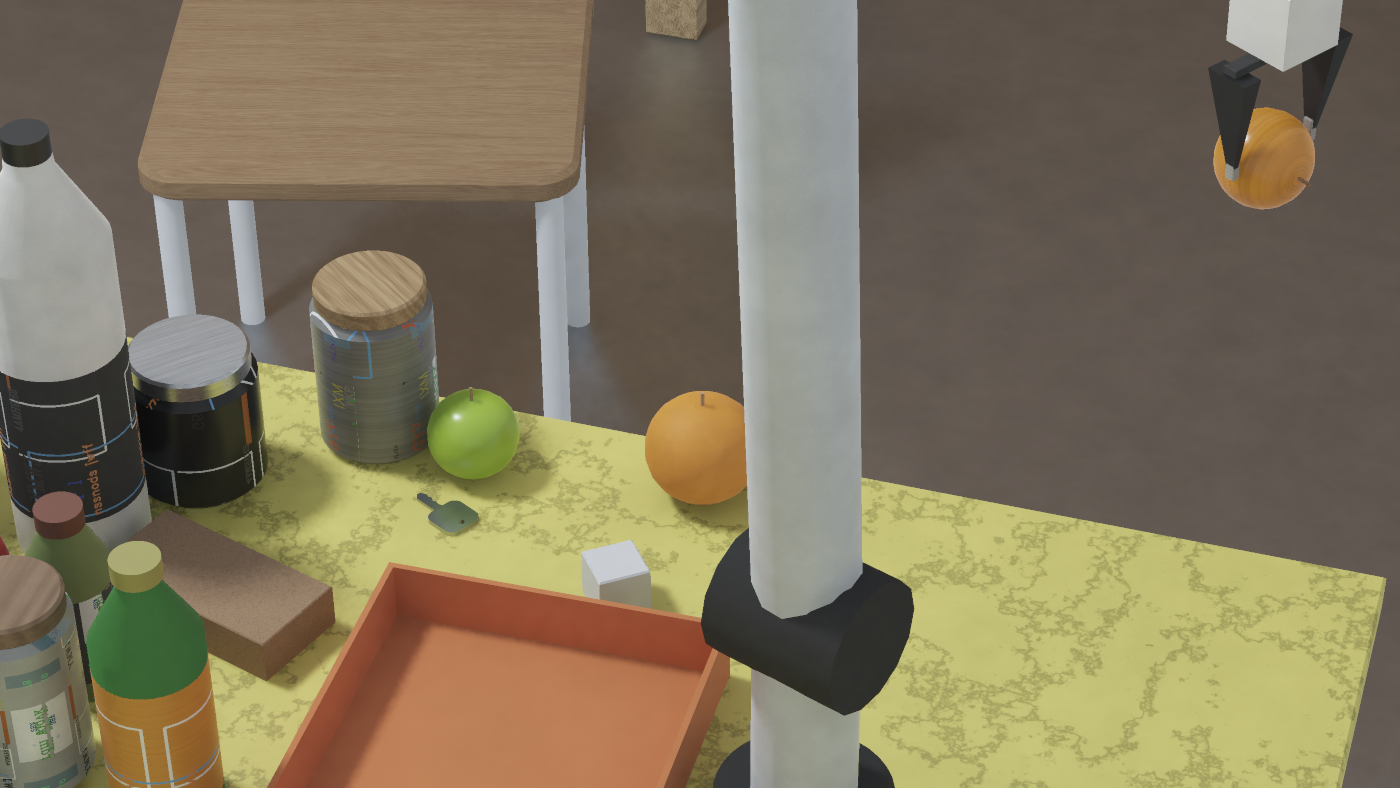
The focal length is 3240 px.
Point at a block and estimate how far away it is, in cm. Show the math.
Location: (616, 575)
Edges: (582, 574), (650, 574)
Span in pixels = 650 - 582 = 68 px
True span ~ 4.4 cm
Distance = focal length * true span / span in pixels = 3240 * 4.4 / 68 = 209.6 cm
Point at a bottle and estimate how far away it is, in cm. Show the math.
Location: (152, 680)
Edges: (91, 676), (208, 660)
Span in pixels = sqrt((208 - 91)**2 + (676 - 660)**2) = 118 px
True span ~ 6.6 cm
Distance = focal length * true span / span in pixels = 3240 * 6.6 / 118 = 181.2 cm
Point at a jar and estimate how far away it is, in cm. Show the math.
Location: (198, 411)
Edges: (187, 315), (213, 506)
Span in pixels = sqrt((213 - 187)**2 + (506 - 315)**2) = 193 px
True span ~ 12.8 cm
Distance = focal length * true span / span in pixels = 3240 * 12.8 / 193 = 214.9 cm
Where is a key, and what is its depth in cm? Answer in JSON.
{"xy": [449, 515], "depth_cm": 214.7}
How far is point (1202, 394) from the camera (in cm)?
366.2
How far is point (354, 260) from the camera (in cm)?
216.5
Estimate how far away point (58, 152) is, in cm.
407.0
